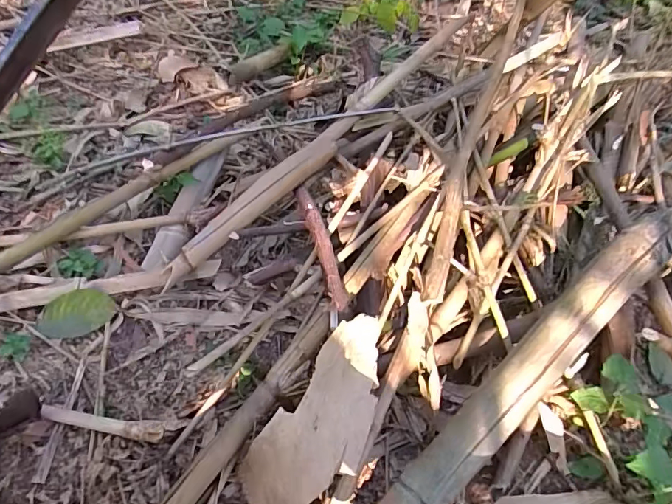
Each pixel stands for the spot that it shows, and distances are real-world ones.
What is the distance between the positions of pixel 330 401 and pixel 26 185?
25.60 inches

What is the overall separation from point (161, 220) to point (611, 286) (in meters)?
0.63

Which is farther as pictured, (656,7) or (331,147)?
(656,7)

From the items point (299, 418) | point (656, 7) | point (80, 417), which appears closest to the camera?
point (299, 418)

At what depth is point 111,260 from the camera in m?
0.75

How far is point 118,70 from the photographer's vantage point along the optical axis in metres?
1.11

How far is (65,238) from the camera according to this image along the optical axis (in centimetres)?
71.1

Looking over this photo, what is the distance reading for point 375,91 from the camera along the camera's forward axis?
0.80m

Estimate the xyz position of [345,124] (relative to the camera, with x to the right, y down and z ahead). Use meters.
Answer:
(0.015, -0.211, 0.783)

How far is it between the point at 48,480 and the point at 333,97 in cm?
89.9

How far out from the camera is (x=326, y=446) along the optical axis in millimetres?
526

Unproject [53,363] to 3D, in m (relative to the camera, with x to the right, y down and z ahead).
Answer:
(-0.387, 0.152, 0.637)

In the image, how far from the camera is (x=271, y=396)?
1.832 feet

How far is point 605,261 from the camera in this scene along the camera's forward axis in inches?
22.68

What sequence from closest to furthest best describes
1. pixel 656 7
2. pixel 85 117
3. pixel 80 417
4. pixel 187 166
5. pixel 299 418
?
pixel 299 418
pixel 80 417
pixel 187 166
pixel 85 117
pixel 656 7

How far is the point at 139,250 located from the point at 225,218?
172 millimetres

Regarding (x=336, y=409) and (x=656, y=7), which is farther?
(x=656, y=7)

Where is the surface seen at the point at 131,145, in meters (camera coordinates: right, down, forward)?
(-0.408, -0.213, 0.933)

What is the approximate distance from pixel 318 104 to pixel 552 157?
0.56 metres

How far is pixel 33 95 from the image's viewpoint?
0.98 meters

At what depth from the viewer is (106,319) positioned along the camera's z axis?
0.67 meters

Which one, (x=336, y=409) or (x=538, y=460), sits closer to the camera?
(x=336, y=409)

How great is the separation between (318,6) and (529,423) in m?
1.22
